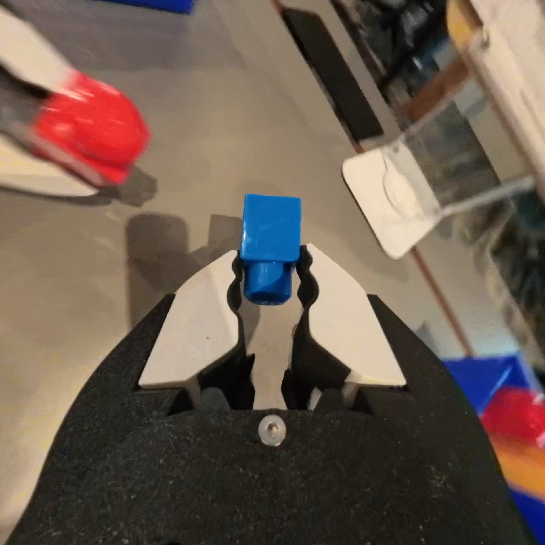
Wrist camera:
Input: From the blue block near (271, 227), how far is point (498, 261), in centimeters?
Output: Estimated: 299.7 cm.
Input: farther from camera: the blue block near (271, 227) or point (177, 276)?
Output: I think point (177, 276).
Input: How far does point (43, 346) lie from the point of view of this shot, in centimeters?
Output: Point (43, 346) sits about 15.5 cm away.
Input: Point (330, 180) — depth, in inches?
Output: Point (330, 180) sits about 13.0 in away.
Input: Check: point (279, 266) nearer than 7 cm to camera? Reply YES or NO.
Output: NO.
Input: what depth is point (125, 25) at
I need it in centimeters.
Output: 23.9 cm, roughly.
